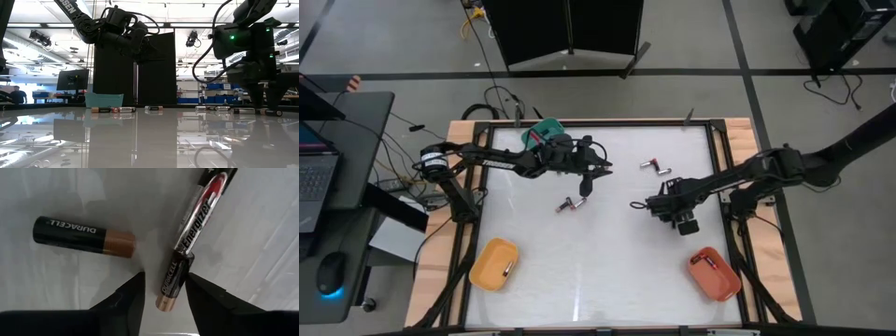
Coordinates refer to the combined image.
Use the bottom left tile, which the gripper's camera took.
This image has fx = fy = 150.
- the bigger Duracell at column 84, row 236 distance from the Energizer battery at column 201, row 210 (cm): 6
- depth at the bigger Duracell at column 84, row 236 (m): 0.08
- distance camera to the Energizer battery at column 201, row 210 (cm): 8
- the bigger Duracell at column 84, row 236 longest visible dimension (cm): 5
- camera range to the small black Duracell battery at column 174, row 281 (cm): 10
